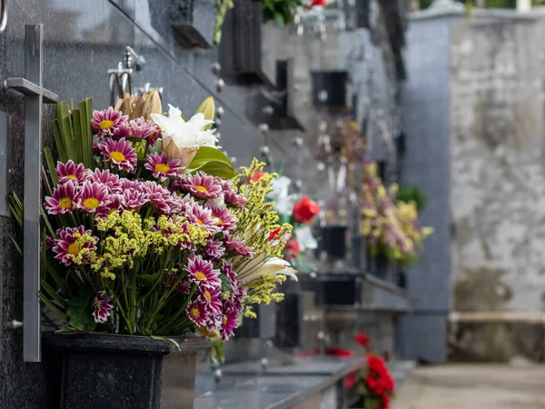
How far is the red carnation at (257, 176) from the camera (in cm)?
455.5
